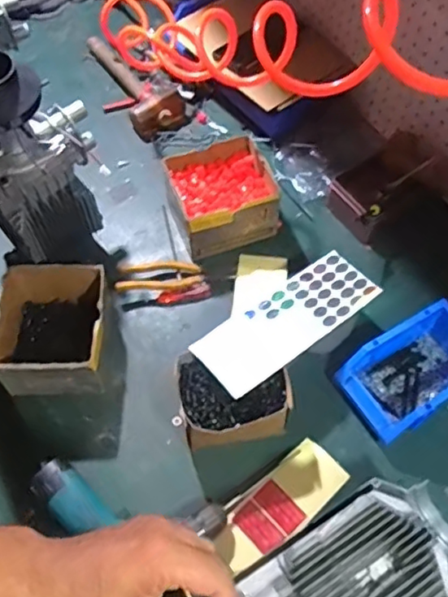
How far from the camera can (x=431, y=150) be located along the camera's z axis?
93.5 cm

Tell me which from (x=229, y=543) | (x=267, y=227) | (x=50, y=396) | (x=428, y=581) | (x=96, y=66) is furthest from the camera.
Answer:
(x=96, y=66)

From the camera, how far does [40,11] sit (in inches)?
49.00

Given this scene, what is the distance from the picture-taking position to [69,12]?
1270 millimetres

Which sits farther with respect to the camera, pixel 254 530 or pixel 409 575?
pixel 254 530

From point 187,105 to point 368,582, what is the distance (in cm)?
85.4

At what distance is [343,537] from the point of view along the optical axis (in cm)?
55.9

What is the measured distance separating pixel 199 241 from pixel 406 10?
912mm

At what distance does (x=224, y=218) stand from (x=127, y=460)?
365 millimetres

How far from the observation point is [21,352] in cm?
82.7

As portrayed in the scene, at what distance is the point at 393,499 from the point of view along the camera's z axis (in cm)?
61.6

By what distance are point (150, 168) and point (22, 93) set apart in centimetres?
36.9

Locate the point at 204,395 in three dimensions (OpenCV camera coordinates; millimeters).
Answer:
(-25, 124, 748)

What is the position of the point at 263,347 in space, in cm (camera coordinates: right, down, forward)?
(5.0, 6.2, 75.2)

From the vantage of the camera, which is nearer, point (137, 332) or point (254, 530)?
point (254, 530)

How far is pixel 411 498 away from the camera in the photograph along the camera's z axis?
0.630 metres

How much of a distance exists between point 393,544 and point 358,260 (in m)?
0.505

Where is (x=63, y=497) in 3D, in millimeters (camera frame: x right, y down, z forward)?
(-193, 239, 709)

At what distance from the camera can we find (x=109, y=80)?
1.120 meters

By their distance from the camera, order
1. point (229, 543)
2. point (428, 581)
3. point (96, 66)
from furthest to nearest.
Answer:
point (96, 66) → point (229, 543) → point (428, 581)

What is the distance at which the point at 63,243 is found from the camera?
0.888m

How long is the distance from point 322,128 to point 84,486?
0.734 metres

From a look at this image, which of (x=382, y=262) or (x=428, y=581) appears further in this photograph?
(x=382, y=262)
